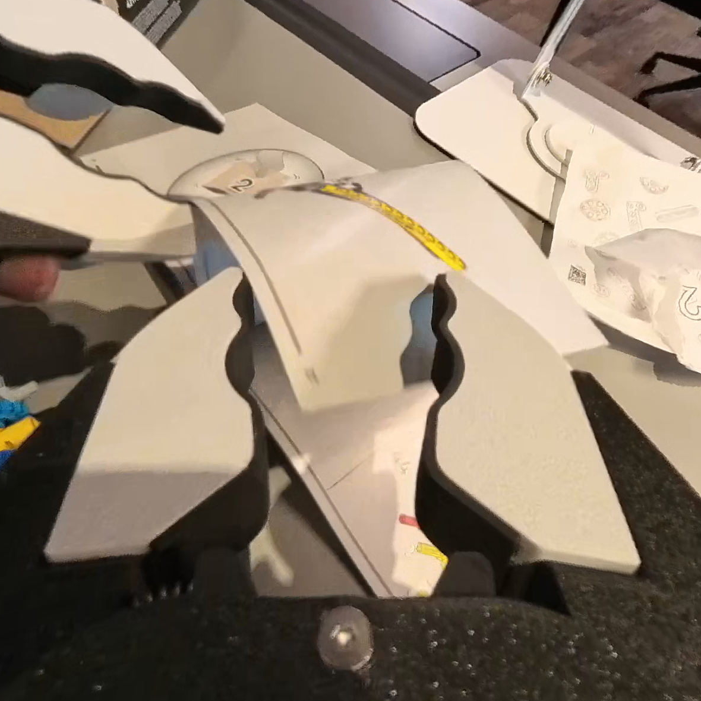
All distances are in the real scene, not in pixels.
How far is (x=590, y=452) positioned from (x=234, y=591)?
2.22 inches

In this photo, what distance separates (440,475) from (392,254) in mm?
81

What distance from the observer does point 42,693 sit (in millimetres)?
49

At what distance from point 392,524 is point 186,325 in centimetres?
14.1

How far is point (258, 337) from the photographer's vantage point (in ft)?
0.740

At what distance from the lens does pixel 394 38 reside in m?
0.402

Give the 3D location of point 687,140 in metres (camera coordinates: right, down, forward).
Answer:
(0.283, -0.179, 0.389)

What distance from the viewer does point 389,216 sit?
14.8 cm

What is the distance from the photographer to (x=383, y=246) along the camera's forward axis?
14.0cm

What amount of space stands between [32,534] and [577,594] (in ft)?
0.227

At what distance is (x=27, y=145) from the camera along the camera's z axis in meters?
0.126

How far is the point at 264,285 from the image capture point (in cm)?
11.9

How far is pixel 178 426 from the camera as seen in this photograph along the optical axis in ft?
0.261

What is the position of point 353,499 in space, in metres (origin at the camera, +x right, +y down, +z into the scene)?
(0.001, 0.060, 0.205)

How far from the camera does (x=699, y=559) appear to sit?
0.065m

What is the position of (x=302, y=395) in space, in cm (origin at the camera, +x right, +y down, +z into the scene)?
(-1.1, 0.9, 11.0)
